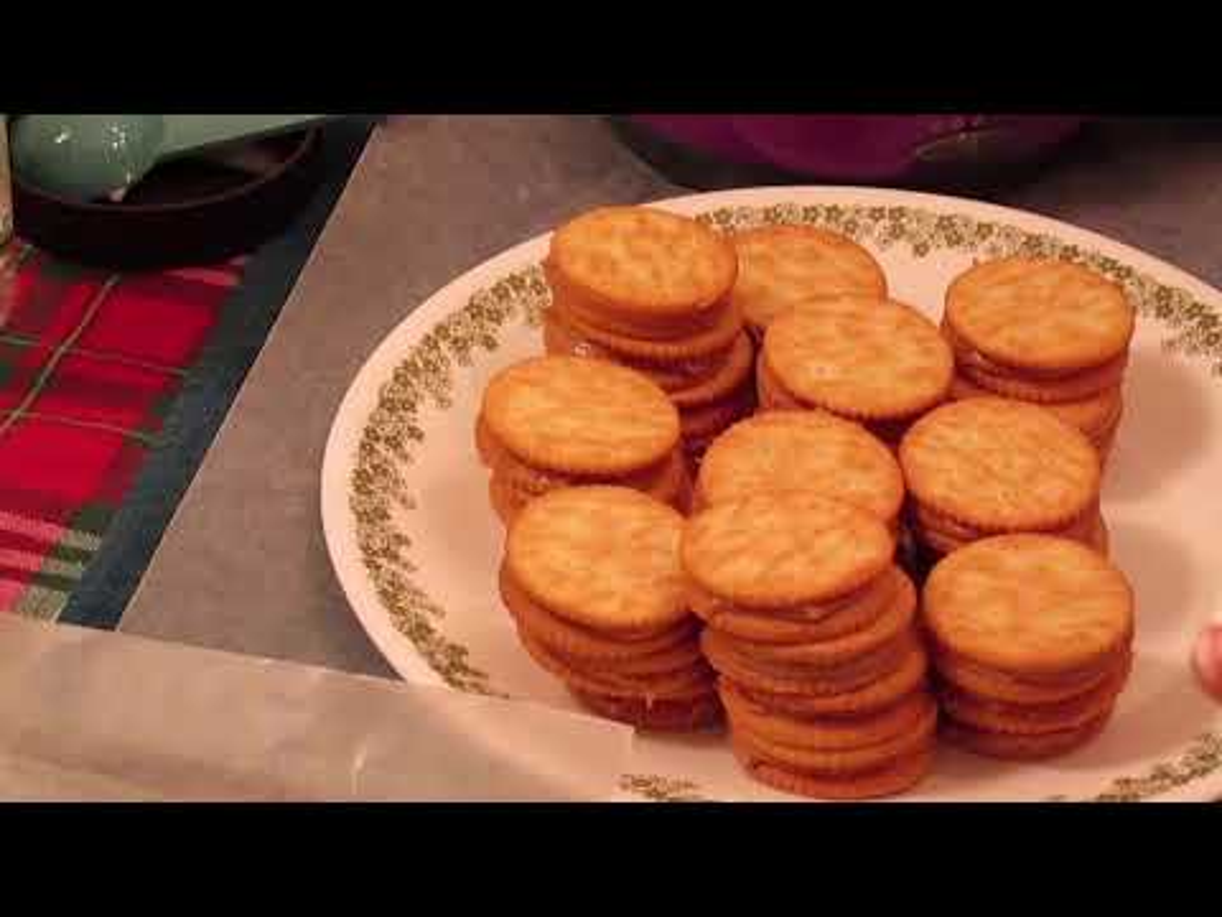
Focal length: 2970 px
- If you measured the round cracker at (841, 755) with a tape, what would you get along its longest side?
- About 4.2 cm.
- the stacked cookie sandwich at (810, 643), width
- About 4.7 cm.
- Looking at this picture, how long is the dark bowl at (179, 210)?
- About 8.7 cm.
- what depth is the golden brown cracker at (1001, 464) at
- About 71.7 cm.
